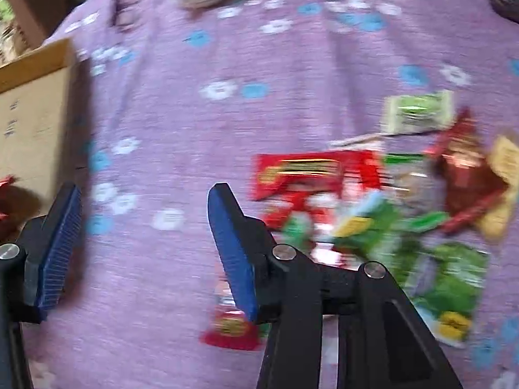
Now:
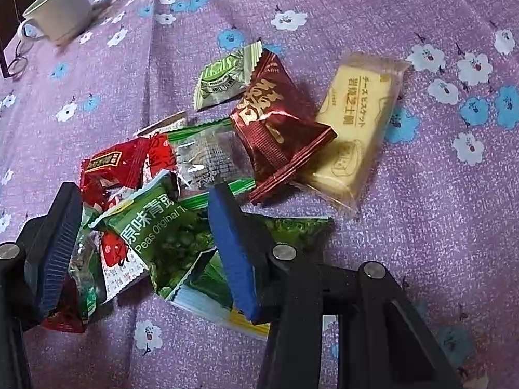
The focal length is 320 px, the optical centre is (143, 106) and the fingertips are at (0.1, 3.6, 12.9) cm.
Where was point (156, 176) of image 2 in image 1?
[370, 195]
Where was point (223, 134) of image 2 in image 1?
[428, 167]
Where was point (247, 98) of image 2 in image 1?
[458, 143]
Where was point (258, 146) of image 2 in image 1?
[461, 187]
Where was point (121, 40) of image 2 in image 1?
[284, 31]
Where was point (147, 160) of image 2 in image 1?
[353, 175]
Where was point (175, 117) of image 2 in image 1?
[373, 137]
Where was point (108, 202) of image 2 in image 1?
[314, 210]
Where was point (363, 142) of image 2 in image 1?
[511, 199]
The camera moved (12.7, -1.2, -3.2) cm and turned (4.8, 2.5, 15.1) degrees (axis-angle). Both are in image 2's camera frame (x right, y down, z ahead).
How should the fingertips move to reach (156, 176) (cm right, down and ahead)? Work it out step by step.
Match in image 1: (370, 195)
Lens distortion: too large to triangulate
Depth ~ 17.7 cm
Right of the camera ~ 0.8 cm
Down from the camera ~ 4.0 cm
Offset = (right, down, depth) - fingertips = (0.8, 4.0, 17.7) - (0.1, 3.6, 12.9) = (0.7, 0.4, 4.8) cm
Between the fingers? no
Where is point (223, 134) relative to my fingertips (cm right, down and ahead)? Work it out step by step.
Match in image 1: (428, 167)
Lens distortion: too large to triangulate
Depth ~ 16.3 cm
Right of the camera = (x - centre x) * depth / focal length = (223 - 143) * 16.3 / 320 = 4.1 cm
Down from the camera = (y - centre y) * depth / focal length = (134 - 106) * 16.3 / 320 = 1.4 cm
Offset = (right, down, depth) - fingertips = (4.1, 1.4, 16.3) - (0.1, 3.6, 12.9) = (4.0, -2.2, 3.4) cm
Between the fingers? no
